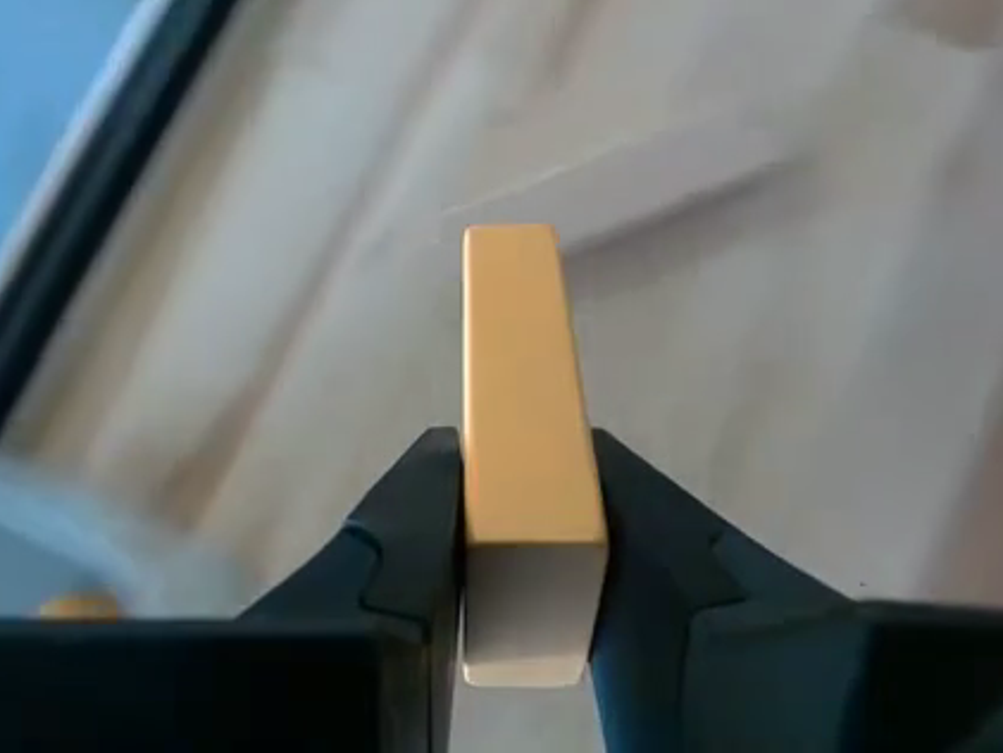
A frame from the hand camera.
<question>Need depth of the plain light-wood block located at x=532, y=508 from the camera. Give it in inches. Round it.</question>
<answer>Roughly 3 inches from the viewpoint.</answer>
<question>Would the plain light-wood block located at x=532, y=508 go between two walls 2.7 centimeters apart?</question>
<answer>Yep.</answer>
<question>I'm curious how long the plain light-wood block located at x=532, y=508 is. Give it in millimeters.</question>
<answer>About 69 millimeters, I think.</answer>
